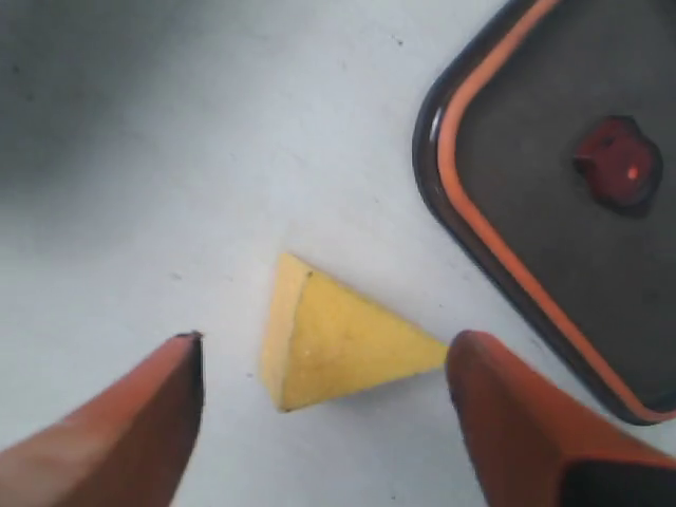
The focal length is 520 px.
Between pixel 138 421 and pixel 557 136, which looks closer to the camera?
pixel 138 421

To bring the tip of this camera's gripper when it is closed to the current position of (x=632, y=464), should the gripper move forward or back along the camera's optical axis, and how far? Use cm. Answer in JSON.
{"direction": "back", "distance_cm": 5.1}

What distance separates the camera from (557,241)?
0.232 meters

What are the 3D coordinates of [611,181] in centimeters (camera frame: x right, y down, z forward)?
(12.2, -2.2, 23.2)

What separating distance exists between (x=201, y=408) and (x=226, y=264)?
0.076 meters

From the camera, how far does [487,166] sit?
8.48 inches

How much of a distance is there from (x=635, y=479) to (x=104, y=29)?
0.578 ft

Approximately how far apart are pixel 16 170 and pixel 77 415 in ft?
0.371

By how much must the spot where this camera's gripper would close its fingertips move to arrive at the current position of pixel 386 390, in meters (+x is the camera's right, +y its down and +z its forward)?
(0.021, 0.034, 0.096)

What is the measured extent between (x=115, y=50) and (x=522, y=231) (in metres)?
0.172

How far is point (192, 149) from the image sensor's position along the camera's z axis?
17.8 centimetres

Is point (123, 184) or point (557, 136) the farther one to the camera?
point (557, 136)

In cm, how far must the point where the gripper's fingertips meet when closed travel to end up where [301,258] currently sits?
7.9

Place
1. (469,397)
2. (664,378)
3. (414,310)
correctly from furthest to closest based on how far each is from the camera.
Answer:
(664,378) > (414,310) > (469,397)

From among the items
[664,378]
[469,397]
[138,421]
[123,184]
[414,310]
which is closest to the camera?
[138,421]

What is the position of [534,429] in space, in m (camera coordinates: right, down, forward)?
(0.031, 0.031, 0.083)

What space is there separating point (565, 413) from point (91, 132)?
15.5cm

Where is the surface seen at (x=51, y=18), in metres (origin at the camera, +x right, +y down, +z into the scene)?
(-0.087, -0.065, 0.161)

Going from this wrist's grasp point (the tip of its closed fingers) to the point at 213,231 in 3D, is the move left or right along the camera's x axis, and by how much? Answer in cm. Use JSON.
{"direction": "left", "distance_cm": 4.3}

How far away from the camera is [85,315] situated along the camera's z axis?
0.176m

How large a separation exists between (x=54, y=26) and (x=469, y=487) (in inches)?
9.54

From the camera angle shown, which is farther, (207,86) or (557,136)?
(557,136)

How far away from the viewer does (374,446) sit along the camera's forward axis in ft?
0.707

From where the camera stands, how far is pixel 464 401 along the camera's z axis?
0.117 m

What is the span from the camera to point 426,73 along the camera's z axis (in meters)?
0.199

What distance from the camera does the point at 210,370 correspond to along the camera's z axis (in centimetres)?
19.1

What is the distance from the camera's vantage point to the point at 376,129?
0.644 ft
